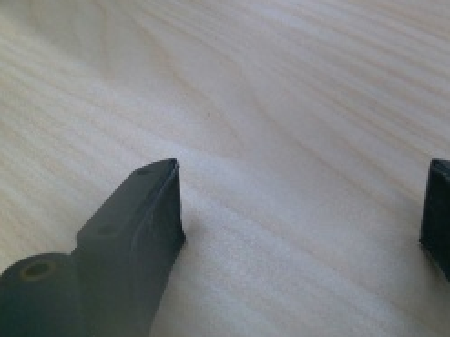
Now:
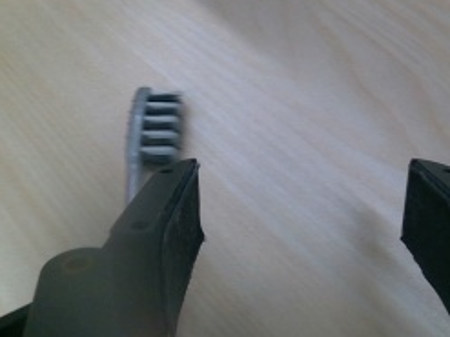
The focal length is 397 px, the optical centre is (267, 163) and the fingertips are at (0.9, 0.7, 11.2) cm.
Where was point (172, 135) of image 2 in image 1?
out of view
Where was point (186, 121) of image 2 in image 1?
out of view
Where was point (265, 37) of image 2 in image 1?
[79, 44]
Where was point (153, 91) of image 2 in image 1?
out of view
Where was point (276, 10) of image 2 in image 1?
[94, 19]
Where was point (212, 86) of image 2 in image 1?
[9, 93]
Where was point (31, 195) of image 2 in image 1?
out of view
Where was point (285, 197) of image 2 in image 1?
[80, 200]
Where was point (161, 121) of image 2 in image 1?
out of view
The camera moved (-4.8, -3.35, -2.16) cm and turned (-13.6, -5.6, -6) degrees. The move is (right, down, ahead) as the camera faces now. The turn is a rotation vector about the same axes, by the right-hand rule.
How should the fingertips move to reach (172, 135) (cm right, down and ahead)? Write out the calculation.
Same point in image 1: out of view, so can't triangulate
Estimated depth ≈ 13.6 cm
Right of the camera = (x − centre x) × depth / focal length = (172 − 267) × 13.6 / 397 = -3.3 cm
Down from the camera = (y − centre y) × depth / focal length = (135 − 163) × 13.6 / 397 = -1.0 cm
From the fingertips = (right, down, depth) − fingertips = (-3.3, -1.0, 13.6) − (0.9, 0.7, 11.2) = (-4.2, -1.7, 2.4) cm
Between the fingers? no
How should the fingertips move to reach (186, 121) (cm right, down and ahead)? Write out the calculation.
Same point in image 1: out of view, so can't triangulate
Estimated depth ≈ 14.8 cm
Right of the camera = (x − centre x) × depth / focal length = (186 − 267) × 14.8 / 397 = -3.0 cm
Down from the camera = (y − centre y) × depth / focal length = (121 − 163) × 14.8 / 397 = -1.6 cm
From the fingertips = (right, down, depth) − fingertips = (-3.0, -1.6, 14.8) − (0.9, 0.7, 11.2) = (-3.9, -2.3, 3.6) cm
Between the fingers? no
